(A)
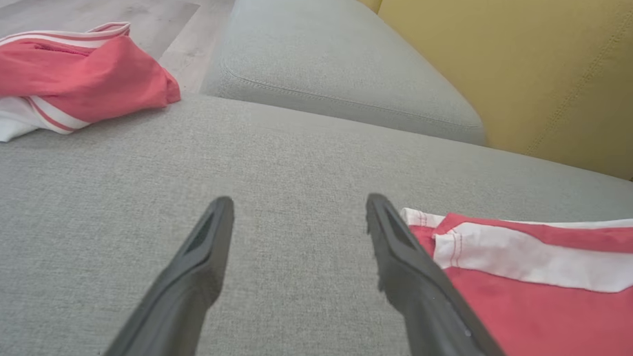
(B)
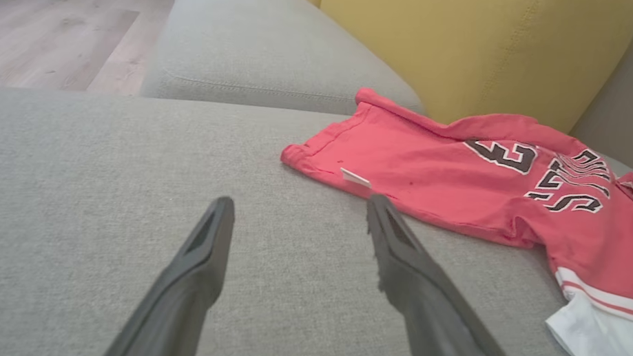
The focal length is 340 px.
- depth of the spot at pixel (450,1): 28.6 inches.
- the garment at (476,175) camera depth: 13.3 inches.
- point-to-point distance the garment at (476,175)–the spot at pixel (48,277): 13.8 inches.
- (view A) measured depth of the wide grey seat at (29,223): 7.5 inches.
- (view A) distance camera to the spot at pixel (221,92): 22.2 inches.
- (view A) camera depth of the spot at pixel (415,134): 17.9 inches.
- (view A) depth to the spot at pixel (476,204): 13.0 inches.
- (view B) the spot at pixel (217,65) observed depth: 22.6 inches.
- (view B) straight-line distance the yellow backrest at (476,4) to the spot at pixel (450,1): 3.1 inches.
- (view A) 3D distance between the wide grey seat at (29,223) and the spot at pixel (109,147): 3.5 inches.
